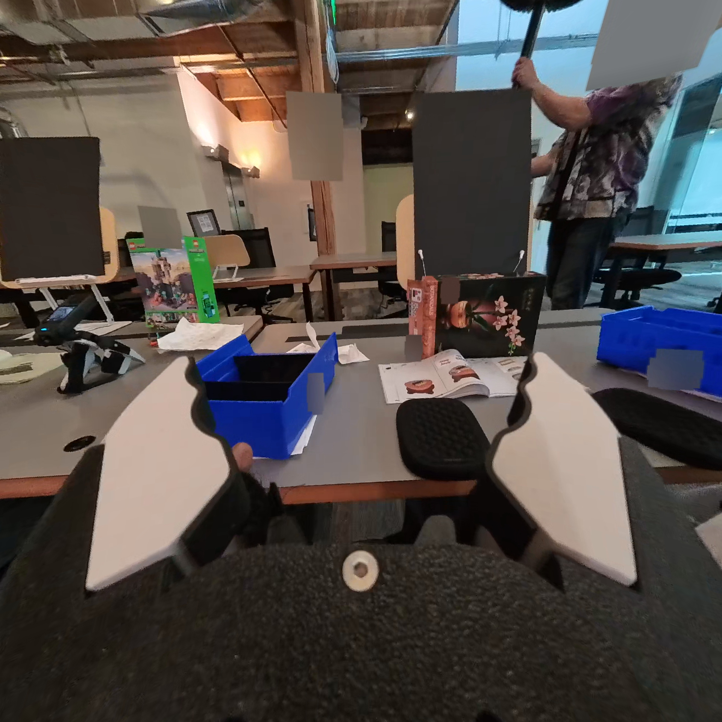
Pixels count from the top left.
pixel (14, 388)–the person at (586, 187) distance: 207 centimetres.
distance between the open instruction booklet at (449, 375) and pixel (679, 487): 36 centimetres.
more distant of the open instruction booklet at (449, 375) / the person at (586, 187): The person.
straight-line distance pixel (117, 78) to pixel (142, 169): 100 centimetres.
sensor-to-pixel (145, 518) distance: 6 centimetres.
